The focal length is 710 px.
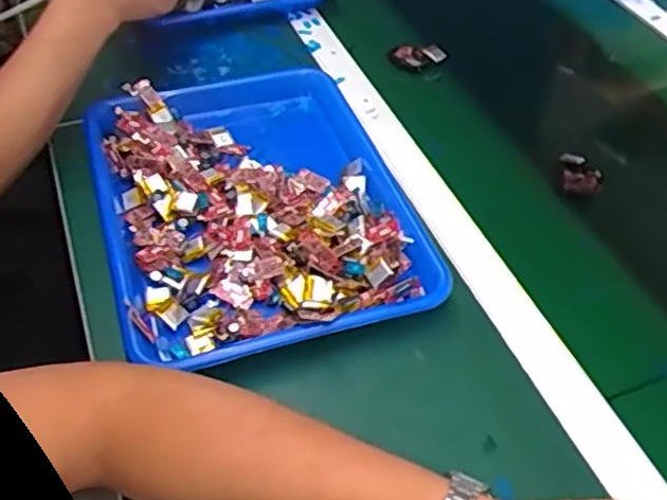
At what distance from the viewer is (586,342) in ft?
1.867

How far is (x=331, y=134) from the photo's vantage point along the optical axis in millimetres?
717

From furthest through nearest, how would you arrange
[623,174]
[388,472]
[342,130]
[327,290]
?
[623,174], [342,130], [327,290], [388,472]

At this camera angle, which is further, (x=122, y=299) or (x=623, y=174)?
(x=623, y=174)

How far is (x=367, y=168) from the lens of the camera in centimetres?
64.4

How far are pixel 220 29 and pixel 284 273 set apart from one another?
38.6cm

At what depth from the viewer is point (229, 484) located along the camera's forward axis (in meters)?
0.402

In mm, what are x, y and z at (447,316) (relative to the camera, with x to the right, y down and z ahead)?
(85, 50, 533)

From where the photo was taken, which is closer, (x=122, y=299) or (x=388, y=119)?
(x=122, y=299)

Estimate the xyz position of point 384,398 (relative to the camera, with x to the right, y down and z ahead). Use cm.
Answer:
(3.6, 10.5, 50.4)

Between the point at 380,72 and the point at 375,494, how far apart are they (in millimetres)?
501

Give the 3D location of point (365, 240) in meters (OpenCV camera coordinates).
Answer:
(0.025, -0.007, 0.559)

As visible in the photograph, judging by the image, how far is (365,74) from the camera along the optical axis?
0.764 meters

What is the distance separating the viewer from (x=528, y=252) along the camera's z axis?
615 millimetres

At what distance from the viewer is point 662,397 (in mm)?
525

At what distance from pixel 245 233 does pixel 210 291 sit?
0.060 m

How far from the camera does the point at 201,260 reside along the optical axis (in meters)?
0.575

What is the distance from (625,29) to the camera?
1.125m

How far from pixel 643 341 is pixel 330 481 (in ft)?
0.936

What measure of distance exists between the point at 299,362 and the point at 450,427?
0.115 m

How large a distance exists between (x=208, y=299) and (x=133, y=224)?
0.345ft

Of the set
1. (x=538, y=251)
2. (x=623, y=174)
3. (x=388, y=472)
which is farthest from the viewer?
(x=623, y=174)
